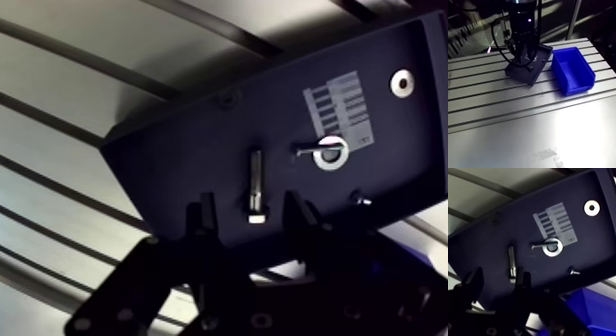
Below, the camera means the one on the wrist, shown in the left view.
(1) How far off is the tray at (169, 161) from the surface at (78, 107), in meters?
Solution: 0.068 m.
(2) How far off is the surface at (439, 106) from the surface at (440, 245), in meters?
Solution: 0.156 m.
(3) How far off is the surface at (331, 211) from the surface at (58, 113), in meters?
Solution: 0.198 m.
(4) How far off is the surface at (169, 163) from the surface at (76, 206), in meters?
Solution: 0.086 m.
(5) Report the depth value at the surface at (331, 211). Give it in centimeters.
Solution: 23.4 cm.
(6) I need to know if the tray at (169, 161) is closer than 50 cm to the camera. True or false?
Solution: True.
